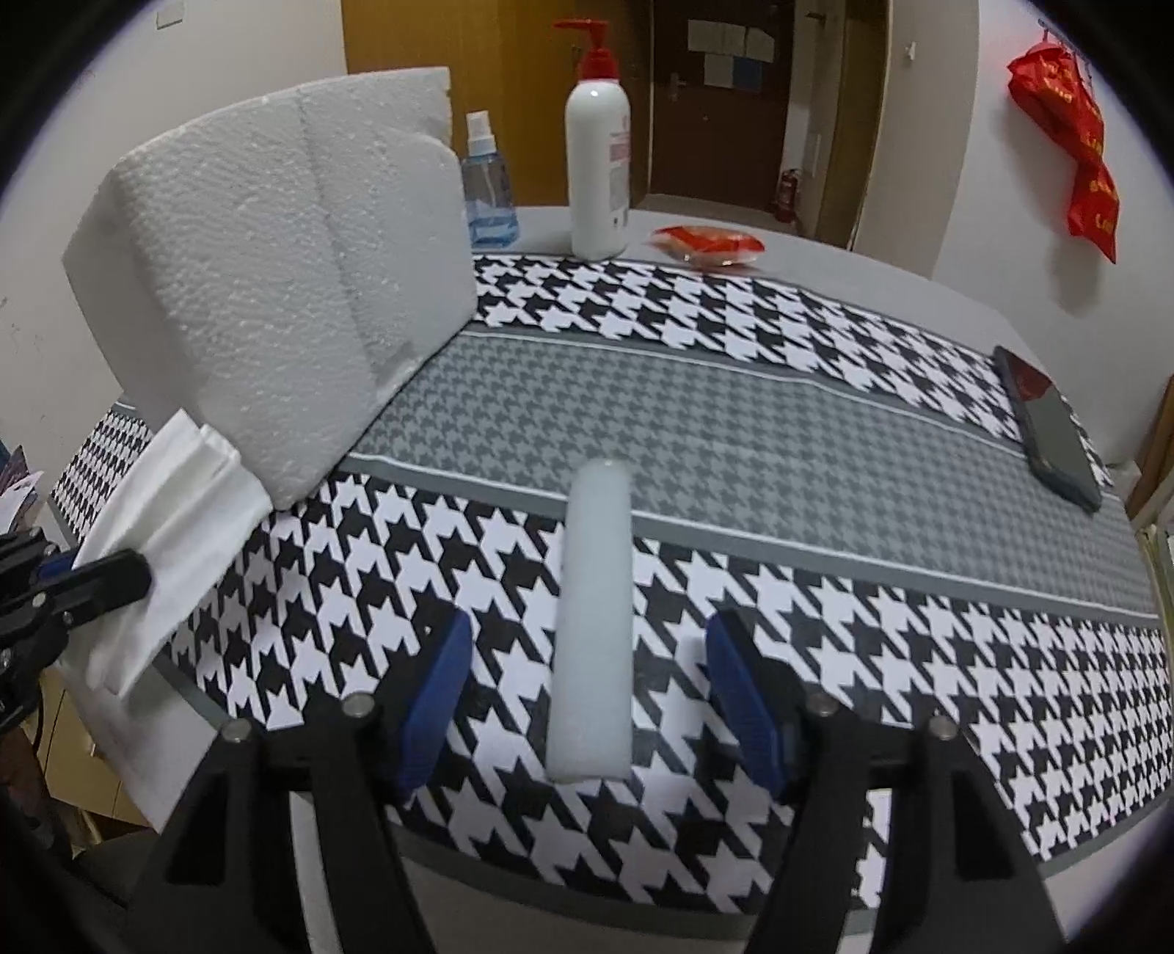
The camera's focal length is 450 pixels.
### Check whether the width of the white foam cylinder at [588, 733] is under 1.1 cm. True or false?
false

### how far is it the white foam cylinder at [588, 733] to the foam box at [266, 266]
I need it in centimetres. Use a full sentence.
The white foam cylinder at [588, 733] and the foam box at [266, 266] sit about 17 cm from each other.

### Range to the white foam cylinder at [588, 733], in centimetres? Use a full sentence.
The range from the camera to the white foam cylinder at [588, 733] is 11 cm.

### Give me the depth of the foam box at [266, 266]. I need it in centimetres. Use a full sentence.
From the viewpoint of this photo, the foam box at [266, 266] is 10 cm away.

